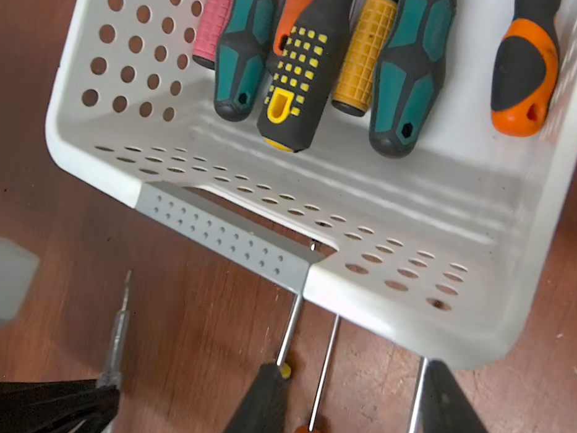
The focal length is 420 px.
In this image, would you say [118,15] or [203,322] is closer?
[118,15]

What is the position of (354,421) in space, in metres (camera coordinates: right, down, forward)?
(0.036, 0.096, 0.227)

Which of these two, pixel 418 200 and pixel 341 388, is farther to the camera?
pixel 341 388

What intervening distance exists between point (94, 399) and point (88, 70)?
6.64 inches

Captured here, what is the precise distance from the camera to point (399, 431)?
216 millimetres

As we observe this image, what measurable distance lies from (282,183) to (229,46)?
7.3cm

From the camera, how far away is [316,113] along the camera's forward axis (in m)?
0.193

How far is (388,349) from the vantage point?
21.6 cm

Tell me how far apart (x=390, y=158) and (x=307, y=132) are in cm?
4.7

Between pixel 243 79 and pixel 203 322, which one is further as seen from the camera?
pixel 203 322

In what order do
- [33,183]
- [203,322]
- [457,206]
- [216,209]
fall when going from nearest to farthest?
1. [216,209]
2. [457,206]
3. [203,322]
4. [33,183]

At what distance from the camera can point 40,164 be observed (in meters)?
0.348

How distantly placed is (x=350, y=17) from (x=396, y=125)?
56 mm

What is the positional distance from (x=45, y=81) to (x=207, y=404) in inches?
10.03

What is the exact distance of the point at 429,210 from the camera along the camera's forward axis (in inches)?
7.86

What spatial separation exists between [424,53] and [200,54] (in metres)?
0.130

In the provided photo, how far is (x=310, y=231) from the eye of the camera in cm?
17.9

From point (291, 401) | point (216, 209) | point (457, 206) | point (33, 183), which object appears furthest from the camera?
point (33, 183)

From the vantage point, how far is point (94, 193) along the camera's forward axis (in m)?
0.319

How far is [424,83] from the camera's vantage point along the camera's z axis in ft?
0.554

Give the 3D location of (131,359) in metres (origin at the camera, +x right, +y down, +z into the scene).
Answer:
(-0.097, 0.083, 0.305)

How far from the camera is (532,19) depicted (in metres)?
0.151

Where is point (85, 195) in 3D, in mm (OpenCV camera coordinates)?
(-140, -17, 324)
